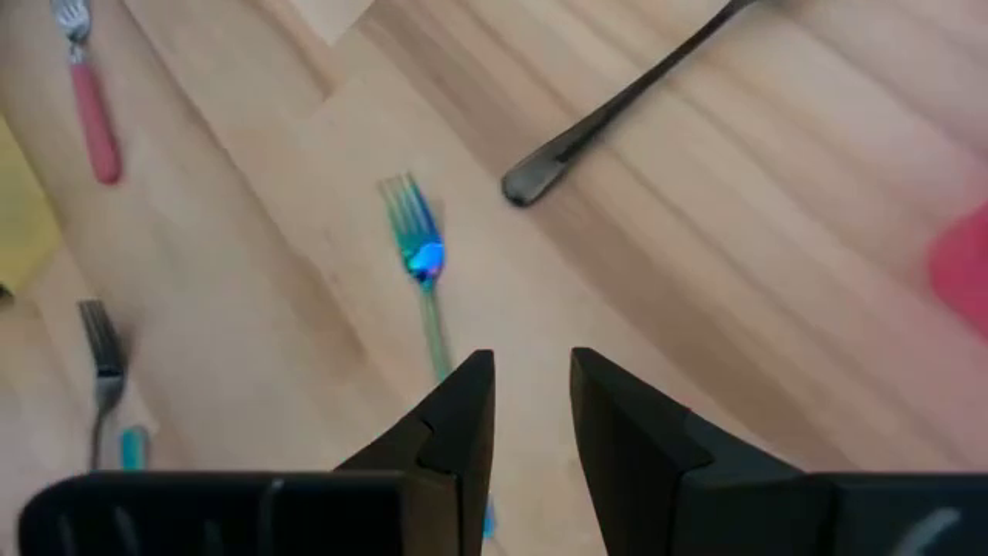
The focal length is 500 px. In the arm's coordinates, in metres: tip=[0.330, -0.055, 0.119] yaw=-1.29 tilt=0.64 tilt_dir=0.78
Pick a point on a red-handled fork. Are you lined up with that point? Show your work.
Red-handled fork: at (108, 164)
Going straight down, the gripper lands at: (608, 372)
Error right in the image ≈ -0.329 m
Error up in the image ≈ 0.143 m
Image right, in the arm's axes = (cos(yaw), sin(yaw)) = (cos(-1.29), sin(-1.29)) = (0.277, -0.961)
Image up, in the arm's axes = (-sin(yaw), cos(yaw)) = (0.961, 0.277)
Move = error right × image right + error up × image up = -0.329 × (0.277, -0.961) + 0.143 × (0.961, 0.277) = (0.046, 0.356) m
New position = tip + move = (0.330, -0.055) + (0.046, 0.356) = (0.376, 0.301) m
Length of the move = √(0.046² + 0.356²) = 0.359 m
Lined up (within 0.02 m)? 0.359 ≥ 0.02, so no
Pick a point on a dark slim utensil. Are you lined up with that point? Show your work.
Dark slim utensil: at (536, 172)
Going straight down, the gripper lands at: (608, 372)
Error right in the image ≈ -0.029 m
Error up in the image ≈ 0.097 m
Image right, in the arm's axes = (cos(yaw), sin(yaw)) = (cos(-1.29), sin(-1.29)) = (0.277, -0.961)
Image up, in the arm's axes = (-sin(yaw), cos(yaw)) = (0.961, 0.277)
Move = error right × image right + error up × image up = -0.029 × (0.277, -0.961) + 0.097 × (0.961, 0.277) = (0.085, 0.055) m
New position = tip + move = (0.330, -0.055) + (0.085, 0.055) = (0.415, 0.000) m
Length of the move = √(0.085² + 0.055²) = 0.101 m
Lined up (within 0.02 m)? 0.101 ≥ 0.02, so no
